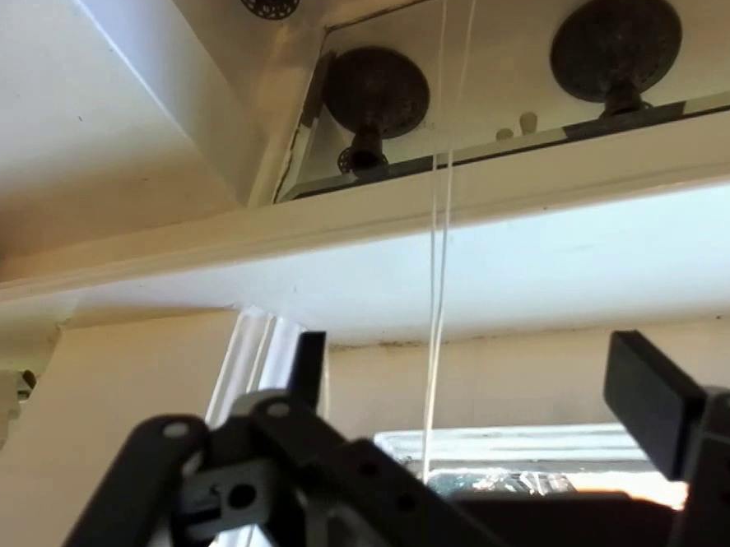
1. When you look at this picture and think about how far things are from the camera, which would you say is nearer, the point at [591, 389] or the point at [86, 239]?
The point at [591, 389], it seems.
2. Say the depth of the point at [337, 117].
21.2 inches, roughly.
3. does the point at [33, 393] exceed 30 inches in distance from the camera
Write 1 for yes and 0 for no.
0
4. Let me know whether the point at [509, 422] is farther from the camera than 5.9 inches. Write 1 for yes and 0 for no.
1
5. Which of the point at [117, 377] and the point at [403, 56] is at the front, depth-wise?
It looks like the point at [117, 377] is nearer.
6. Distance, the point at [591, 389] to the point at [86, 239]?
Around 12.7 inches.
